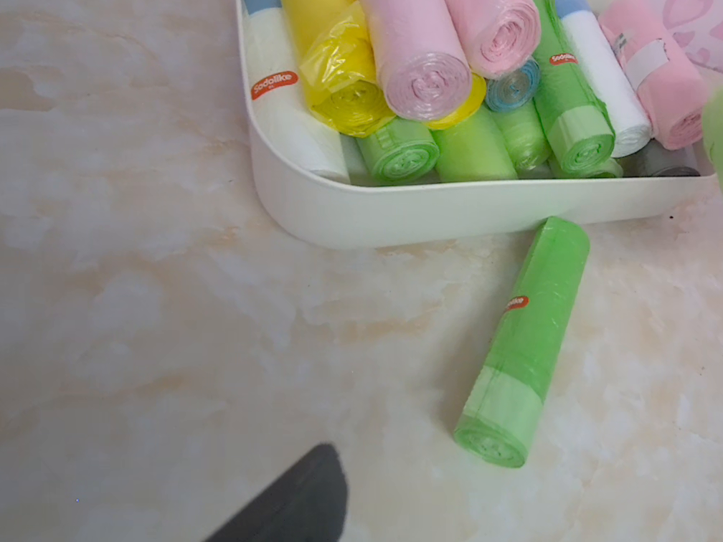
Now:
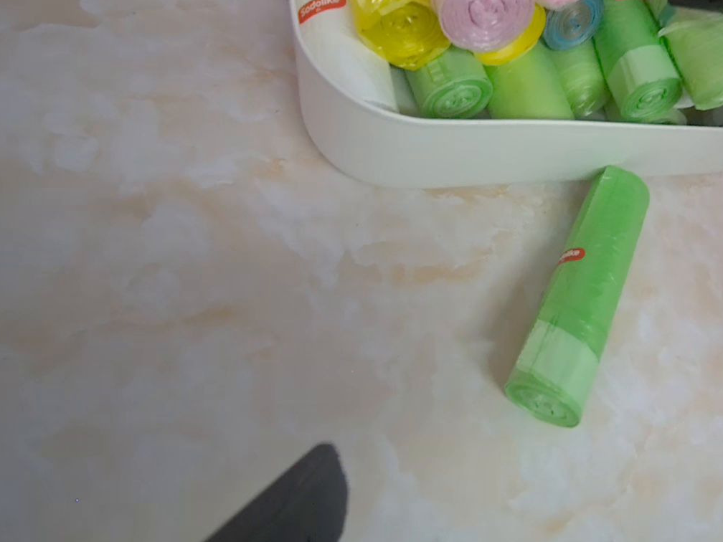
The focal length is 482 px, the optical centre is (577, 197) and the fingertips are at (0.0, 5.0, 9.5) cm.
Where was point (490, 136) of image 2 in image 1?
[436, 198]
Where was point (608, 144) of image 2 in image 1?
[549, 197]
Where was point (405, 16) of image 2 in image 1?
[354, 91]
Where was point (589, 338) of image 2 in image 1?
[533, 381]
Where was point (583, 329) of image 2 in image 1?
[527, 372]
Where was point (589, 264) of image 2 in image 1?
[532, 310]
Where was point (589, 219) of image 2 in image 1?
[532, 268]
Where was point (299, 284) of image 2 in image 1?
[251, 347]
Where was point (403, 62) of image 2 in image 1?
[353, 131]
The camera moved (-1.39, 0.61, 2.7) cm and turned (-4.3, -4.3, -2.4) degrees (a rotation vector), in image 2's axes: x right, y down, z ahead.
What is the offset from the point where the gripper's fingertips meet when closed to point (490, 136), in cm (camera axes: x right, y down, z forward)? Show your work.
Same point in image 1: (436, 198)
Lens distortion: small, but non-square pixels can throw off triangulation
Estimated depth ≈ 24.1 cm
Right of the camera ≈ -4.4 cm
Down from the camera ≈ -2.9 cm
From the fingertips = (right, down, depth) - fingertips = (-4.4, -2.9, 24.1) - (0.0, 5.0, 9.5) = (-4.4, -7.9, 14.6) cm
Between the fingers? no
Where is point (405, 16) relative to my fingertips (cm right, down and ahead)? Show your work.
Same point in image 1: (354, 91)
Lens distortion: small, but non-square pixels can throw off triangulation
Estimated depth ≈ 25.5 cm
Right of the camera ≈ -9.1 cm
Down from the camera ≈ -9.0 cm
From the fingertips = (right, down, depth) - fingertips = (-9.1, -9.0, 25.5) - (0.0, 5.0, 9.5) = (-9.1, -14.0, 16.0) cm
Between the fingers? no
